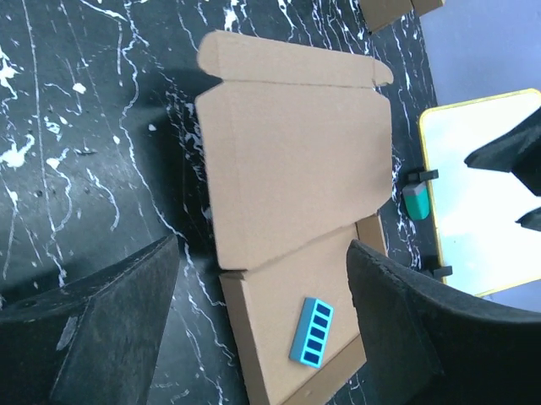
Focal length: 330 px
Operator: Work out how far pixel (x=40, y=65) is from pixel (x=76, y=328). (in inches) Number only.
Robot: 7.1
Operator: Work out how far pixel (x=23, y=112) is from pixel (x=392, y=326). (in inches) Number only.
Robot: 8.2
Operator: Work out how far pixel (x=462, y=126) is from pixel (x=261, y=337). (in inches) Number only.
Robot: 16.7
Operator: If you measured from the camera, would pixel (x=40, y=65) or pixel (x=392, y=326) be closer?
Robot: pixel (x=392, y=326)
Operator: Determine the additional camera distance of pixel (x=462, y=126) over pixel (x=261, y=337). (in inches) Number only.
Robot: 8.0
